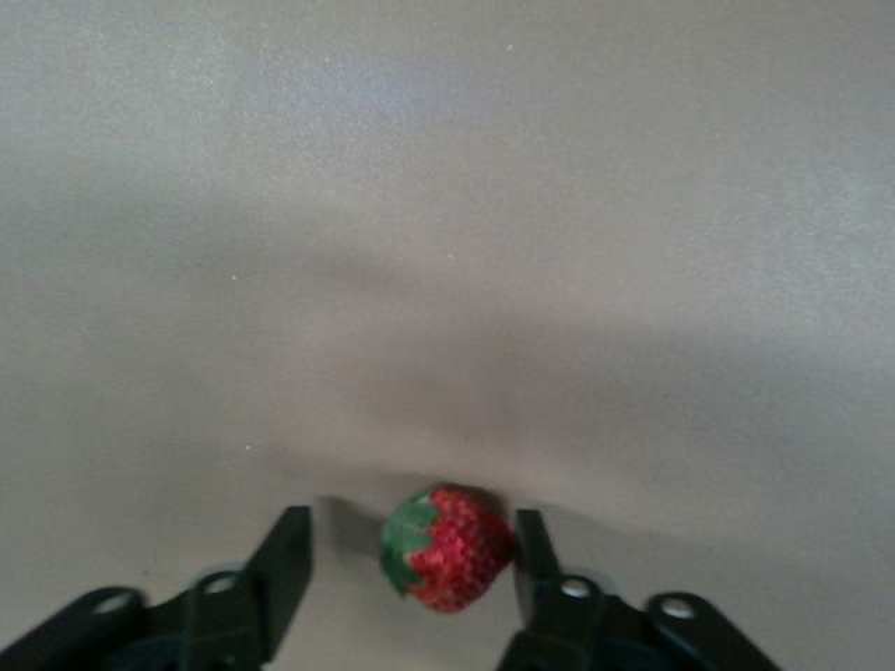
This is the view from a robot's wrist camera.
gripper aperture needed for the strawberry?
[a] 2.6 inches
[b] 1.2 inches
b
Say the depth of the strawberry.
[a] 5.4 inches
[b] 2.9 inches
a
